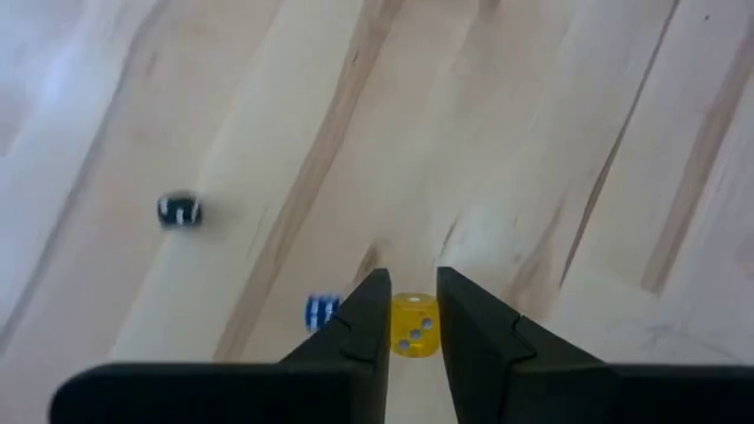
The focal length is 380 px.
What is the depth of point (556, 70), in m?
0.18
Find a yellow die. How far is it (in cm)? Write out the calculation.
Location: (415, 326)
Endpoints: (415, 293), (415, 357)
Apparent span = 357 - 293 = 64 px
True span ≈ 1.7 cm
Depth = focal length * true span / apparent span = 380 * 1.7 / 64 = 10.1 cm
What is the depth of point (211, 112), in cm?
18.1
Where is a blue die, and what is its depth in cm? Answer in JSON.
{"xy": [321, 309], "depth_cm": 16.1}
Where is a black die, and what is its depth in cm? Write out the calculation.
Location: (178, 211)
Endpoints: (179, 193), (179, 226)
Apparent span = 226 - 193 = 33 px
True span ≈ 1.5 cm
Depth = focal length * true span / apparent span = 380 * 1.5 / 33 = 17.3 cm
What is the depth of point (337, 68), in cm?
18.2
